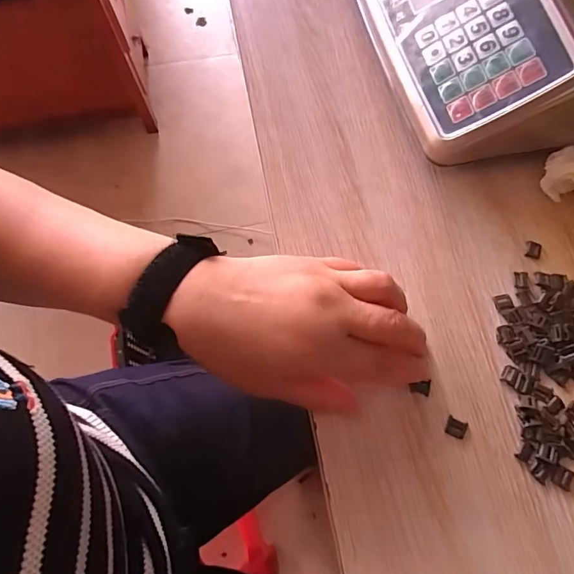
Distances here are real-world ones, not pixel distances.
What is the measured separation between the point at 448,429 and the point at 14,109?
1.35m

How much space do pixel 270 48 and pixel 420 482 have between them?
1.233ft

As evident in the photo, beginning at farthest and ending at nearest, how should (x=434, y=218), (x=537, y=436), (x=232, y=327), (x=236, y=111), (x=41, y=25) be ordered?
(x=236, y=111) → (x=41, y=25) → (x=434, y=218) → (x=537, y=436) → (x=232, y=327)

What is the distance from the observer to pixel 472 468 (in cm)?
28.0

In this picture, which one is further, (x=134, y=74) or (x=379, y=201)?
(x=134, y=74)

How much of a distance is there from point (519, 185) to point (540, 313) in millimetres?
104

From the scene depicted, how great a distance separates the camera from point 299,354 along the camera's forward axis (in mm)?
255

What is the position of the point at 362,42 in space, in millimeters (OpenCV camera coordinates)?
(70, -227, 419)

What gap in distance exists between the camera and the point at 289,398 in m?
0.27

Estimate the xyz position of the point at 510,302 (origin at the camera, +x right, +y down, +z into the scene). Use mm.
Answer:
(158, 11, 314)

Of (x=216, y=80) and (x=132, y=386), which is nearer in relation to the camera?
(x=132, y=386)

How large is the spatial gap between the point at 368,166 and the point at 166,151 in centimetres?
117.0

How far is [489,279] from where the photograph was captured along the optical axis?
32.1cm

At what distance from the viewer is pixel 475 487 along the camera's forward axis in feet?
0.91

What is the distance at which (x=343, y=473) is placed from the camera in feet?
0.93

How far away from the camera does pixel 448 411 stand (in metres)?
0.29

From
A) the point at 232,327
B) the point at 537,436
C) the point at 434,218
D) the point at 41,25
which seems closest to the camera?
the point at 232,327

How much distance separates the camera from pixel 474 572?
260mm

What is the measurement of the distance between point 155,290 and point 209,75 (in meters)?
1.42

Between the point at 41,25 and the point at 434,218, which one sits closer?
the point at 434,218

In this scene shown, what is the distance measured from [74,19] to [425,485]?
1209 mm

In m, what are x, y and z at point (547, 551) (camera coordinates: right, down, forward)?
(0.153, 0.155, 0.261)

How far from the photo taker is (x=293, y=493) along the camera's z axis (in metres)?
0.97
